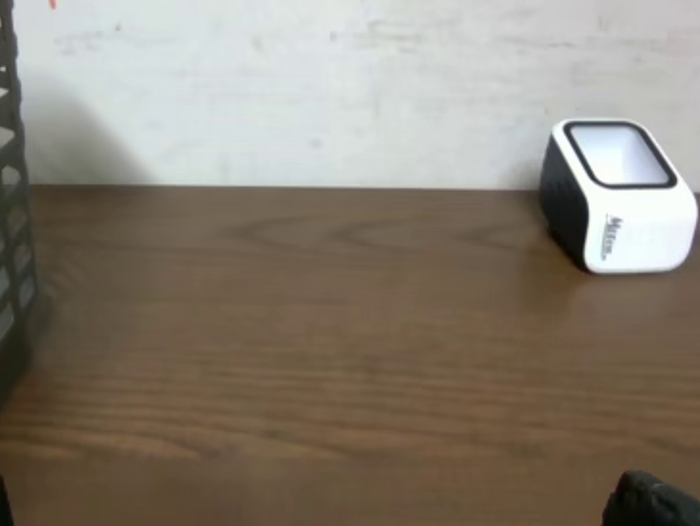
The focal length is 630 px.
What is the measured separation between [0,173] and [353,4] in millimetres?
356

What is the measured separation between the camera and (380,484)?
0.31 metres

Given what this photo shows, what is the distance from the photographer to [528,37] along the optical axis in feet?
1.88

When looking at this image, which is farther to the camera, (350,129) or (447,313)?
(350,129)

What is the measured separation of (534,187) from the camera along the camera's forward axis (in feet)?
2.12

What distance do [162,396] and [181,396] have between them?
0.036 feet

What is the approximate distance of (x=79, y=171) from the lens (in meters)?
0.60

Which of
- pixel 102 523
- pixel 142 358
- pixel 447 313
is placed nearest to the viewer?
pixel 102 523

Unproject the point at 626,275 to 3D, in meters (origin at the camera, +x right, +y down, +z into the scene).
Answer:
(0.216, 0.010, 0.507)

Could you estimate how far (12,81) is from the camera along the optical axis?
297mm

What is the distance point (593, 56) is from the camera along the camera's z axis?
58.5 centimetres

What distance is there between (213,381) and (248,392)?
0.02 m

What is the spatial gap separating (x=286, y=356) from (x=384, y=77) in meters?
0.30

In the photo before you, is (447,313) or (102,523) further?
(447,313)

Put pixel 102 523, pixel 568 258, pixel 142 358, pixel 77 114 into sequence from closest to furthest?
pixel 102 523, pixel 142 358, pixel 568 258, pixel 77 114

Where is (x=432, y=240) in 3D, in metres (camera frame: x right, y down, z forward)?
(0.069, -0.018, 0.538)

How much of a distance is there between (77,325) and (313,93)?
11.99 inches

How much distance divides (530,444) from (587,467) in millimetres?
30

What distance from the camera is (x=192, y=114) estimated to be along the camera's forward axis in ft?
1.91

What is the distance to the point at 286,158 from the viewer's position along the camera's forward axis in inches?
24.10

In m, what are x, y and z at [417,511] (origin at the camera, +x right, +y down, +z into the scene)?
(0.032, 0.119, 0.296)

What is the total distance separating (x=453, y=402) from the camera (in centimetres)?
36.6

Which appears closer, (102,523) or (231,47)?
(102,523)
